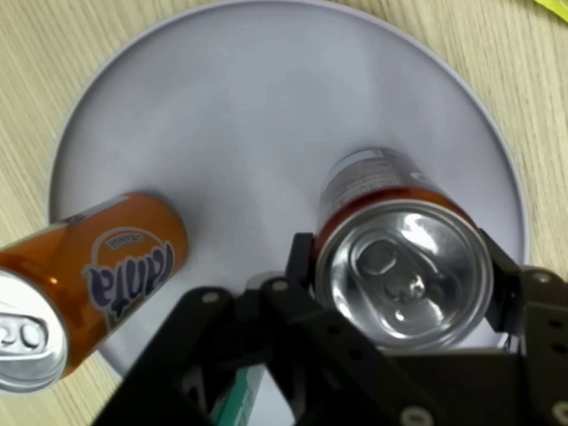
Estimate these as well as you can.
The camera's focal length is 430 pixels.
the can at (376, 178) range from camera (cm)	15.6
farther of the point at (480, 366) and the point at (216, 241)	point at (216, 241)
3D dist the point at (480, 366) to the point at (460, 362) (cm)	0.4
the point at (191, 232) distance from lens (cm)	25.6
